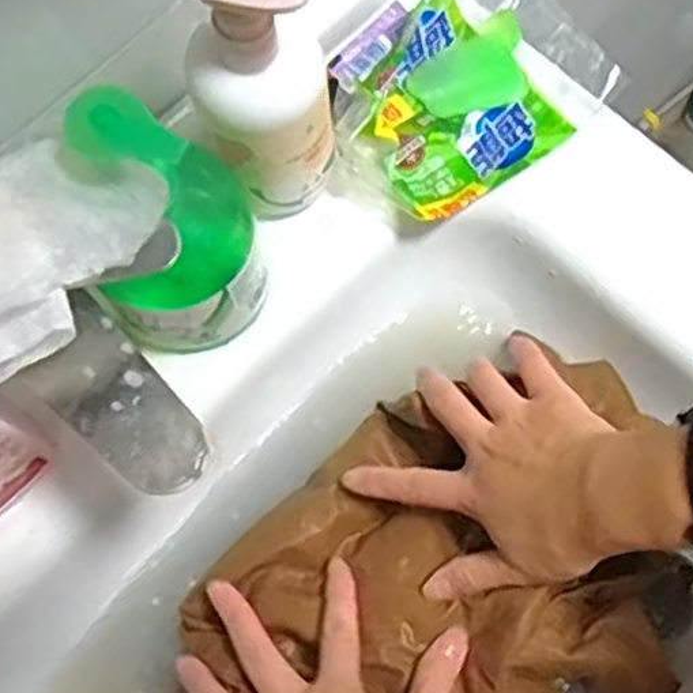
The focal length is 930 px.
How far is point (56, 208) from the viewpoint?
0.37 metres

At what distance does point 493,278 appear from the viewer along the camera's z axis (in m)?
0.55

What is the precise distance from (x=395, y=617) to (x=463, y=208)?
220 mm

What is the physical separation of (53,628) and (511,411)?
0.889 feet

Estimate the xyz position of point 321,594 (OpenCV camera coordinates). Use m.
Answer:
(-0.012, 0.131, 0.485)

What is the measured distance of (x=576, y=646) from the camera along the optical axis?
1.438 feet

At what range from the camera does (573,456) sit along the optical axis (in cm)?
40.3

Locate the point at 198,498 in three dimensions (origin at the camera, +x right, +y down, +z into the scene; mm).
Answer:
(-84, 88, 542)

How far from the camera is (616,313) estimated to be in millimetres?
508

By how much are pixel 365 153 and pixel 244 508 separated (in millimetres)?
212

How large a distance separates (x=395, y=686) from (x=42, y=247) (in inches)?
10.28

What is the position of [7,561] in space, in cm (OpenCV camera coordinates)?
(-17.7, 11.4, 50.7)

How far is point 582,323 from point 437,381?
0.10 metres

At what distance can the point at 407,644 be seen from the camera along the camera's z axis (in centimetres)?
45.5

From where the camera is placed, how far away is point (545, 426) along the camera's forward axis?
1.391 feet

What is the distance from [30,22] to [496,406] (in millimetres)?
298

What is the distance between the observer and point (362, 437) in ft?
1.70

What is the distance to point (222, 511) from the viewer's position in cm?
54.0
